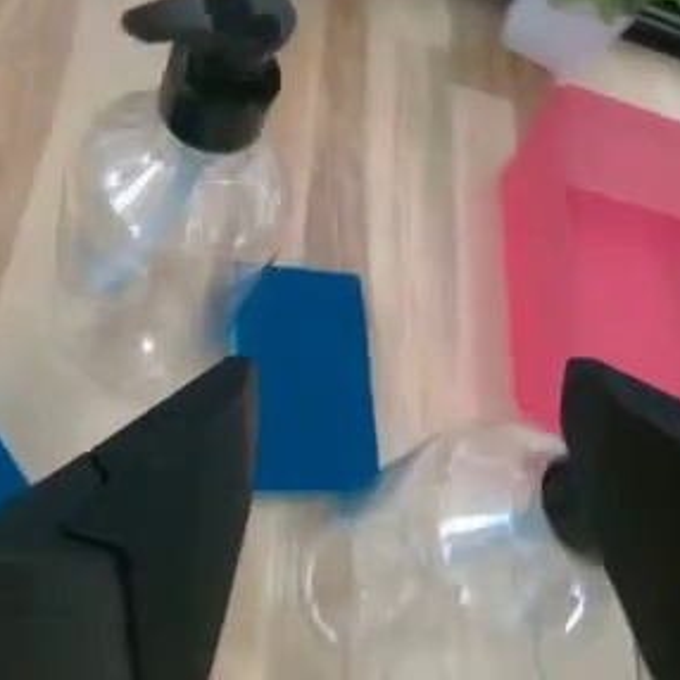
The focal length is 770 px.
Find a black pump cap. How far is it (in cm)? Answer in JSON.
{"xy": [224, 22], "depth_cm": 19.2}
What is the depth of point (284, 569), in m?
0.328
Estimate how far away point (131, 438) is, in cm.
7.8
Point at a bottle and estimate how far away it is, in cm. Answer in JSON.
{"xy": [172, 181], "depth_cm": 23.3}
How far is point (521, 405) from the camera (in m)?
0.394
